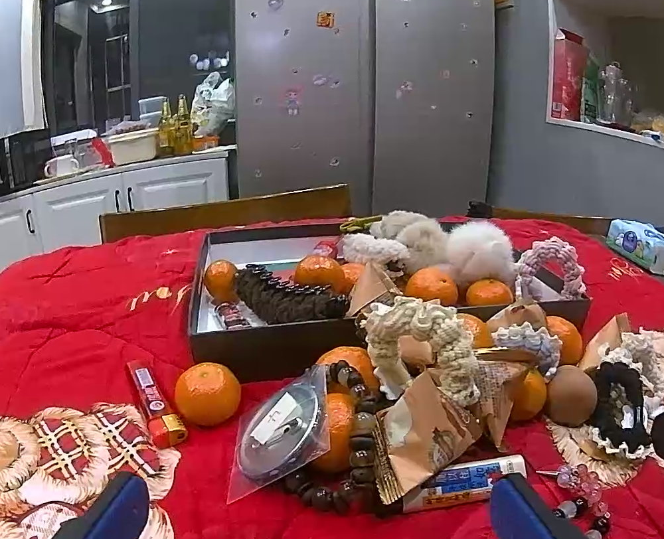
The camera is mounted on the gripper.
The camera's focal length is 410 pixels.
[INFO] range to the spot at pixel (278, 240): 435 mm
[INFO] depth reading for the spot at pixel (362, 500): 156 mm
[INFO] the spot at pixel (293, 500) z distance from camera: 164 mm
